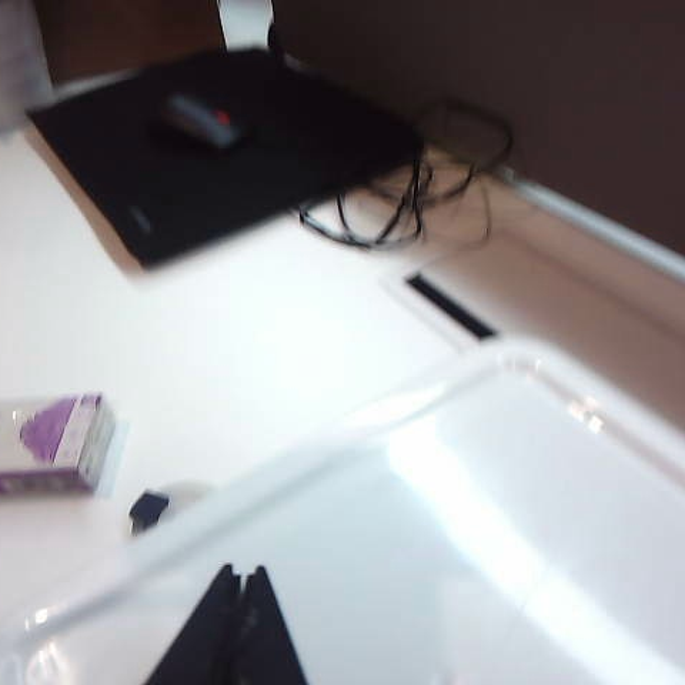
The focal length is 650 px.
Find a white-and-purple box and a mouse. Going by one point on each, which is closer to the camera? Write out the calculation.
White-and-purple box: pixel (23, 445), depth ≈ 35.9 cm
Mouse: pixel (186, 113), depth ≈ 61.3 cm
Depths: 35.9 < 61.3
Closer to the camera: white-and-purple box
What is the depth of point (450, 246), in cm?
49.9
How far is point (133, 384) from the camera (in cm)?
42.6
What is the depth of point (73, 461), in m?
0.348
